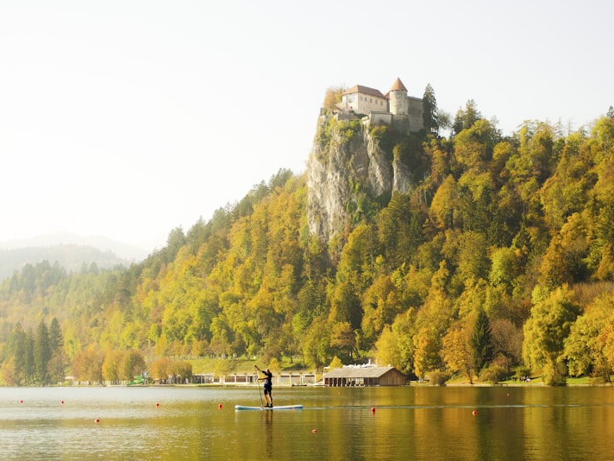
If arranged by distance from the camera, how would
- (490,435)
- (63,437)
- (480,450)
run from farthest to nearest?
1. (63,437)
2. (490,435)
3. (480,450)

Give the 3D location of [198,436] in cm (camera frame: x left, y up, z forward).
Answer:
(694, -1320, 5539)

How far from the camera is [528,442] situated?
148 ft

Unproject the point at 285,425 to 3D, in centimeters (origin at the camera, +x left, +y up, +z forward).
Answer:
(159, -1408, 6250)

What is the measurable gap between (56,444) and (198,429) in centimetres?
1139

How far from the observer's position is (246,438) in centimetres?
5170

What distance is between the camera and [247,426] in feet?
207

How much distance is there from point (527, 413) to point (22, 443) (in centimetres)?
3857

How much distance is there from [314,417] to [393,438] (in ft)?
75.3

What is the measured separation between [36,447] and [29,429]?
63.4 feet

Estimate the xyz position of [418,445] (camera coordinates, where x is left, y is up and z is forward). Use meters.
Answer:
(-5.82, -11.17, 44.94)

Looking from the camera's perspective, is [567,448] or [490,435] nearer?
[567,448]

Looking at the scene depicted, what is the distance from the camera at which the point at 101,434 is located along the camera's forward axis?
60395 millimetres

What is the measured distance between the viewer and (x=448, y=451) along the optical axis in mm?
41384

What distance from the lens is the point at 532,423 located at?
58085mm

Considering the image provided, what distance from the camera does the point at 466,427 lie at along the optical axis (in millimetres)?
55703

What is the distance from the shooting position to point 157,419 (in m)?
77.4

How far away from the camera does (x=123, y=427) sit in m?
67.4

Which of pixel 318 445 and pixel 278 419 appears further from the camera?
pixel 278 419

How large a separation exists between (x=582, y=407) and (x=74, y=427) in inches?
1691

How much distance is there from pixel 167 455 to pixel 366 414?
32.7 m

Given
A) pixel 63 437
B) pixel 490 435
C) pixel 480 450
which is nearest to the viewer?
pixel 480 450

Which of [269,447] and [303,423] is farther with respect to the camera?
[303,423]
